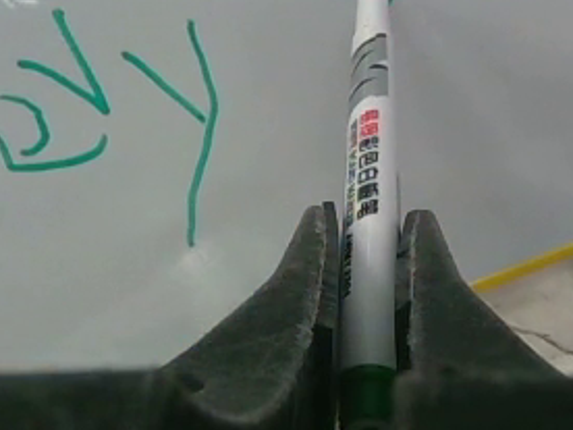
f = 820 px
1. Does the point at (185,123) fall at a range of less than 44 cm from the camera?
Yes
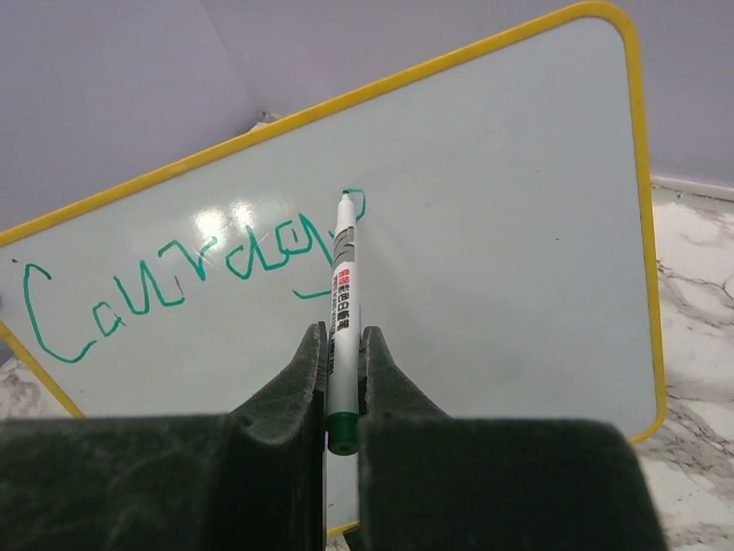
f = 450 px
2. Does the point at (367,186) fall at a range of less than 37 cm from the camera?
Yes
